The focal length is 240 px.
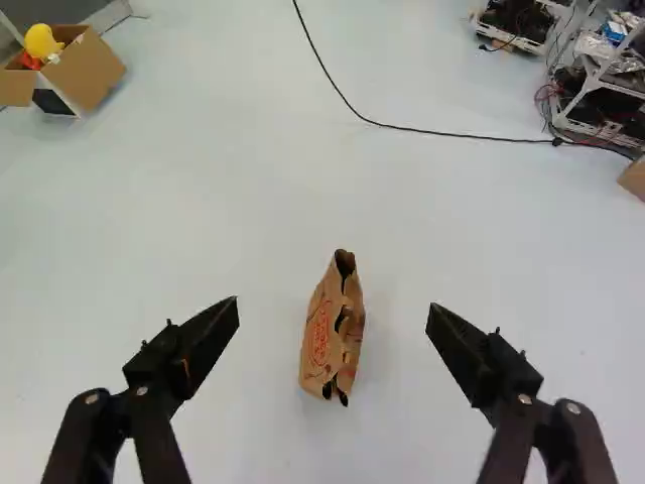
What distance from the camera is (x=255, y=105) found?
141.4cm

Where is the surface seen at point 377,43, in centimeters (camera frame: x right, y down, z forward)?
(33.2, -150.3, 172.2)

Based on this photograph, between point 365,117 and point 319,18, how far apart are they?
47.88 inches

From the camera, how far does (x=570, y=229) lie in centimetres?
107.3

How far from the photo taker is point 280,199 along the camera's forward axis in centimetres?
112.8

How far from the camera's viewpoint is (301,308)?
2.996 ft

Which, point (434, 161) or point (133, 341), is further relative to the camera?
point (434, 161)

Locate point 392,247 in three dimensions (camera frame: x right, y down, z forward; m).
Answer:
(0.259, -0.018, 1.026)

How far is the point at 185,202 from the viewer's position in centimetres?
111.7

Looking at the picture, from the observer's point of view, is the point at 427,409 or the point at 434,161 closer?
the point at 427,409

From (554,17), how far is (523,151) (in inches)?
47.36

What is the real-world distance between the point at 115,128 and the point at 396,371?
187.7cm

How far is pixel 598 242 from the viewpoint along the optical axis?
41.15 inches

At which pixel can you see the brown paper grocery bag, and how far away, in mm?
(335, 328), 584 mm

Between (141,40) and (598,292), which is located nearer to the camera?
(598,292)

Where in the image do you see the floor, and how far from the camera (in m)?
(233, 212), 1.095 m

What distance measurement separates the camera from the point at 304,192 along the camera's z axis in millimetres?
1147

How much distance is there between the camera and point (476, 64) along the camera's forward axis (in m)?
1.626

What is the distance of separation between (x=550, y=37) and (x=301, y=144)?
1.912 metres
